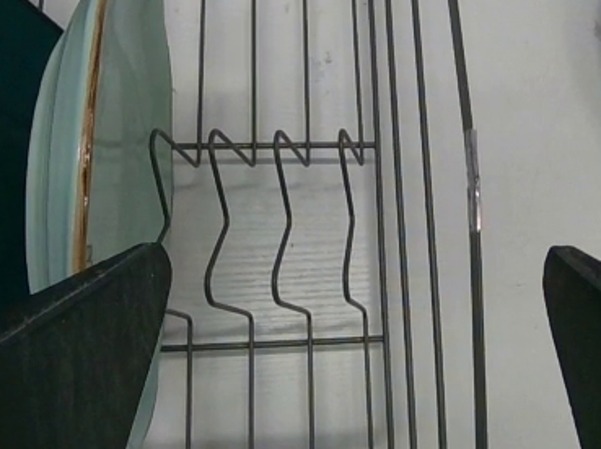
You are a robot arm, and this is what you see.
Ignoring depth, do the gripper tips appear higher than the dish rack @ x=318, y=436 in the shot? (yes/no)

Yes.

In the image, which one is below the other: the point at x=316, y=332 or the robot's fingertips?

The point at x=316, y=332.

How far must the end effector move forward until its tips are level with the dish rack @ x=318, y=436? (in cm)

2.9 centimeters.

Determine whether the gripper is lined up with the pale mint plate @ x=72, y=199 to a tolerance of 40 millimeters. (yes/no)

No.

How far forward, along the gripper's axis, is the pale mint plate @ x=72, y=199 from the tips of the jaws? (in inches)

0.9 inches.

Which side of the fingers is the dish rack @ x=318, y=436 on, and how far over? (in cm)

Left 2.7 centimeters.

